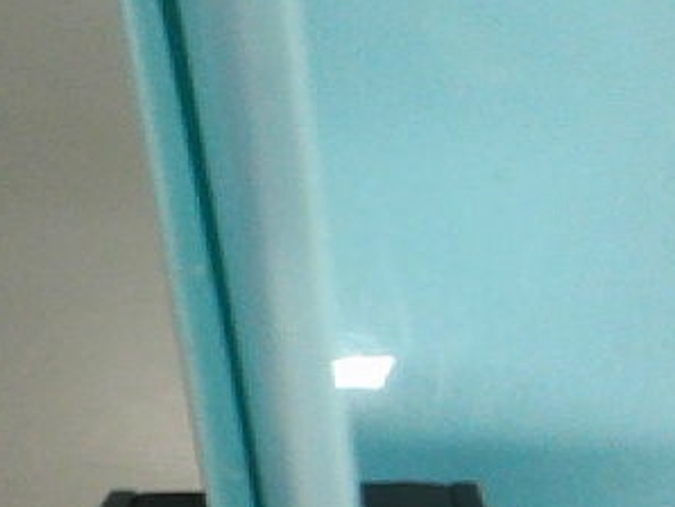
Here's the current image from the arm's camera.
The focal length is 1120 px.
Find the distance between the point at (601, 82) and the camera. The point at (601, 82) sits about 17.4 centimeters away.
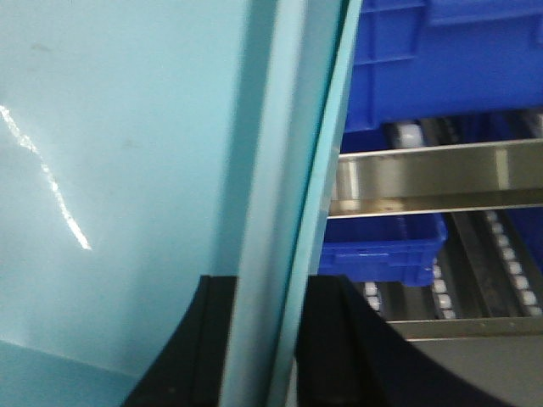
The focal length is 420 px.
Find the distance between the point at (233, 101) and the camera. The point at (233, 101) sits about 17.6 centimeters away.
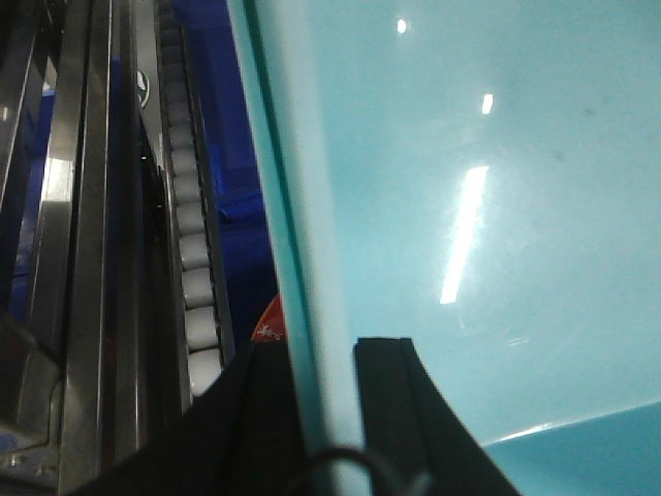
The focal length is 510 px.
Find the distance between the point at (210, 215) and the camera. The point at (210, 215) sits about 44.4 centimeters away.
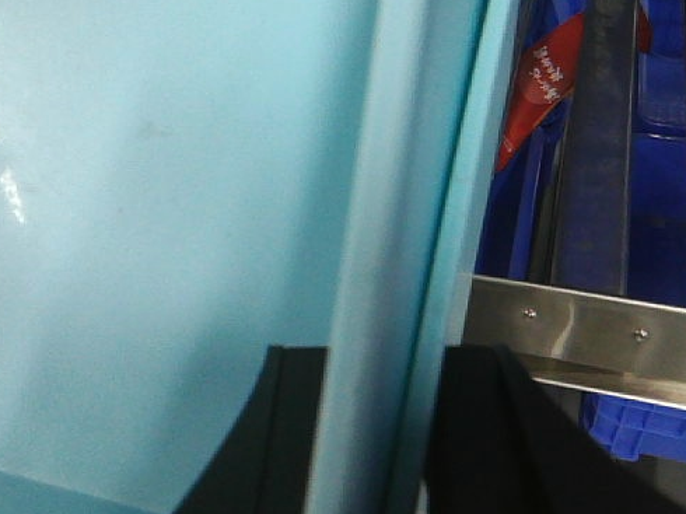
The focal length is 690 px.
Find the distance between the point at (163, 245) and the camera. The point at (163, 245) sits about 18.4 centimeters away.
